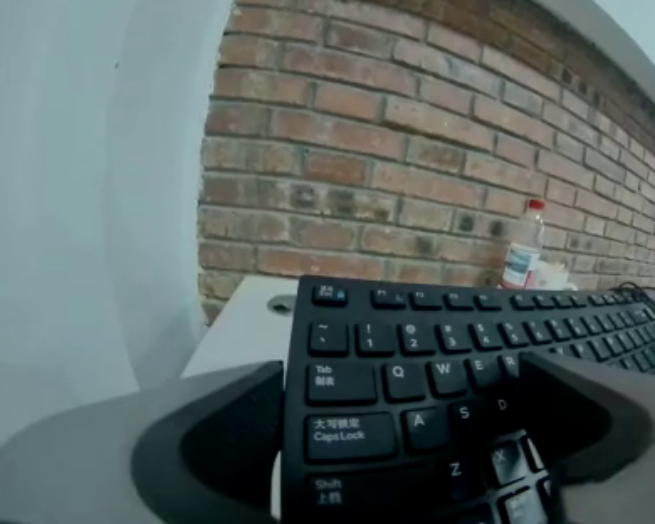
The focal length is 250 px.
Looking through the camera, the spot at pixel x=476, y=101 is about 0.372 metres away.
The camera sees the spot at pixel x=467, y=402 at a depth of 0.084 metres.
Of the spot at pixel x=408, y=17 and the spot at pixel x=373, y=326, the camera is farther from the spot at pixel x=408, y=17.
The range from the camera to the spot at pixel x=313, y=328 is 0.105 metres.
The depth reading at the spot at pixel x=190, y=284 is 0.457 metres.
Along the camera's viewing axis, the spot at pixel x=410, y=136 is 0.399 metres out.
